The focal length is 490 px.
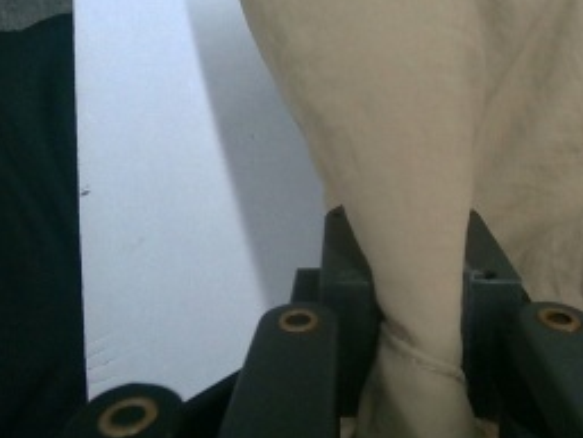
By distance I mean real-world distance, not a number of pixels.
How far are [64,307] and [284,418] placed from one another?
0.684ft

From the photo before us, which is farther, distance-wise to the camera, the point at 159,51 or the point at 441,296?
the point at 159,51

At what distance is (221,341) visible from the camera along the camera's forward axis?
135 millimetres

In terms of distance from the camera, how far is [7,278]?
0.236 m

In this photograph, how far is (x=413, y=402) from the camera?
70 mm

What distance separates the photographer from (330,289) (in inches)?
3.04

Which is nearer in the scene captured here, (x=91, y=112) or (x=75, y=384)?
(x=91, y=112)

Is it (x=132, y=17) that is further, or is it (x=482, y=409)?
(x=132, y=17)

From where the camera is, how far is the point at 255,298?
138 millimetres

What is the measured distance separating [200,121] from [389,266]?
10.3 cm

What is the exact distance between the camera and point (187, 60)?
0.563 ft

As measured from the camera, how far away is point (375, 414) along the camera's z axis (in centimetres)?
7.4

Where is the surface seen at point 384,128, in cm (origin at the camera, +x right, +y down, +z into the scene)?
(1.6, -1.5, 8.1)

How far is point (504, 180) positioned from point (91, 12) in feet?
0.507

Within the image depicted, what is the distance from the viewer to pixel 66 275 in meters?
0.243

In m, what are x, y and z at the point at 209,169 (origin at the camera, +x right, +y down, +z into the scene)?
(-0.024, -0.015, 0.155)

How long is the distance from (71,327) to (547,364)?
22.0 cm

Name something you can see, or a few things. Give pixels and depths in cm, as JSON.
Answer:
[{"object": "tan fabric", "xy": [418, 316], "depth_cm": 7.4}]
